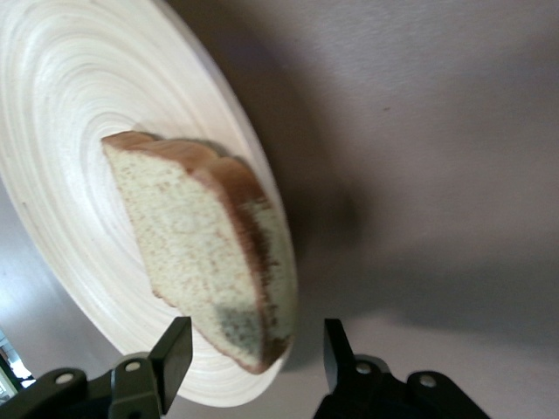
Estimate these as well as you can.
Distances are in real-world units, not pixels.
### Give an estimate of the distance between the spot at (430, 161) and the spot at (381, 351).
4 in

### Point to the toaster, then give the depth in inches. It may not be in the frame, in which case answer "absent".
absent

### Range to the spot at (441, 298)?
6 in

